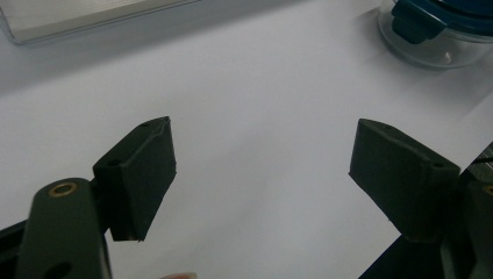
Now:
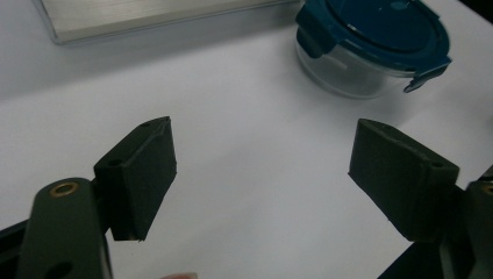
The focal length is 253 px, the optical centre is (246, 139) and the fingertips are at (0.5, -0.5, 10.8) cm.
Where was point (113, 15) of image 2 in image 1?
[77, 9]
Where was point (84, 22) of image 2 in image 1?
[44, 19]
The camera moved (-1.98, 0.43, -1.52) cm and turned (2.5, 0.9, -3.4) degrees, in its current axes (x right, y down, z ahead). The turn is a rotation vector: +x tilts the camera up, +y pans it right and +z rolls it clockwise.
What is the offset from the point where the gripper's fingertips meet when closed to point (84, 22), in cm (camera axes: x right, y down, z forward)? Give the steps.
In image 1: (44, 19)
Lens distortion: small
Corrected for the turn = (44, 19) rotated by (-2.5, -0.9, 3.4) degrees = (49, 19)
Parallax in x = 49 - 84 = -35 px
Pixels from centre = 49 - 246 = -197 px
Depth = (focal length × move right - pixels from centre × move ahead) / parallax = (253 × (-1.98) - (-197) × (-1.52)) / (-35) = (-500.94 - 299.44) / (-35) = -800.38 / (-35) = 22.9 cm
Right of the camera ≈ -14.9 cm
Down from the camera ≈ -10.7 cm
Offset = (right, down, depth) - fingertips = (-14.9, -10.7, 22.9) - (0.5, -0.5, 10.8) = (-15.4, -10.2, 12.1) cm
Would closing now pinch that exact spot? no
